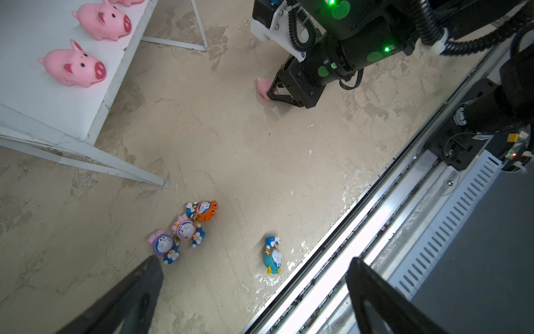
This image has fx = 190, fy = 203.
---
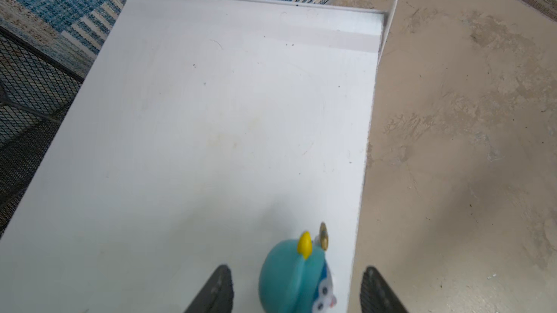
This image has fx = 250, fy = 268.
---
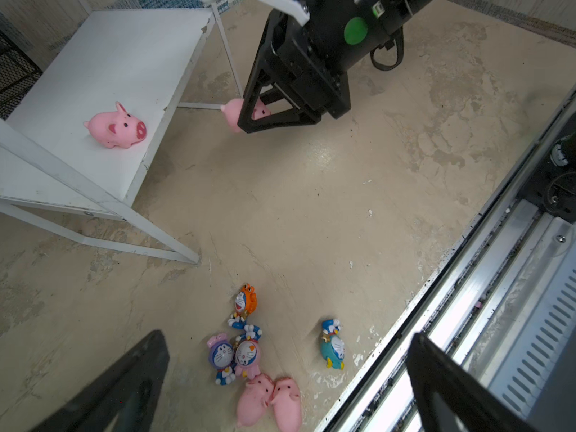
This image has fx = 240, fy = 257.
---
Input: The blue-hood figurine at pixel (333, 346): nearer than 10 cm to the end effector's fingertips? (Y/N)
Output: N
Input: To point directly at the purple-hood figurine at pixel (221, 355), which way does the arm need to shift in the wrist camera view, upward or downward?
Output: down
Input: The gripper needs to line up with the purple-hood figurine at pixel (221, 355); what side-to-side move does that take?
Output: 8 cm left
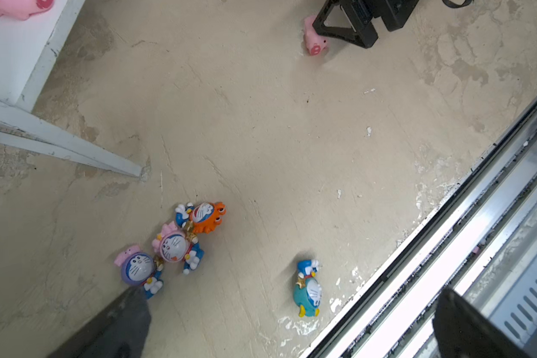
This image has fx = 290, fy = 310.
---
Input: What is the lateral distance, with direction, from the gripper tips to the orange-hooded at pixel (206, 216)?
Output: 9 cm left
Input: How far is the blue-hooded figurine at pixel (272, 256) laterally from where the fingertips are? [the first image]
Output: 3 cm right
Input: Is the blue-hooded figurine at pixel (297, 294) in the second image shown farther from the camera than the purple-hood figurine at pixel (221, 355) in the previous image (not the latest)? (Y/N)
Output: N
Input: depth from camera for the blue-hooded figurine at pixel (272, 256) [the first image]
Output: 28 cm
